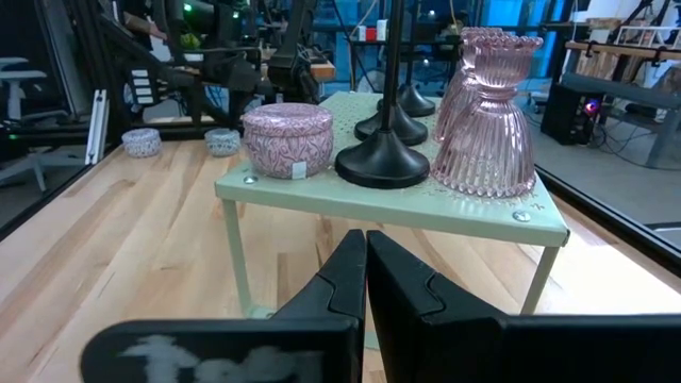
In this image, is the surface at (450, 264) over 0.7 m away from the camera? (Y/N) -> N
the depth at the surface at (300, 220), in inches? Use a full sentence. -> In camera coordinates, the surface at (300, 220) has a depth of 17.6 in.
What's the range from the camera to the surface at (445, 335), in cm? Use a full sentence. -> The distance from the camera to the surface at (445, 335) is 5.3 cm.
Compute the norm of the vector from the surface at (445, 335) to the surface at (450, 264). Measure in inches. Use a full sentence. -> The actual distance between the surface at (445, 335) and the surface at (450, 264) is close to 13.3 in.
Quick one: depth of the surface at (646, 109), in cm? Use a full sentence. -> The surface at (646, 109) is at a depth of 281.7 cm.
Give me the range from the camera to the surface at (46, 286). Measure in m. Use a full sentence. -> The estimated depth of the surface at (46, 286) from the camera is 0.335 m.
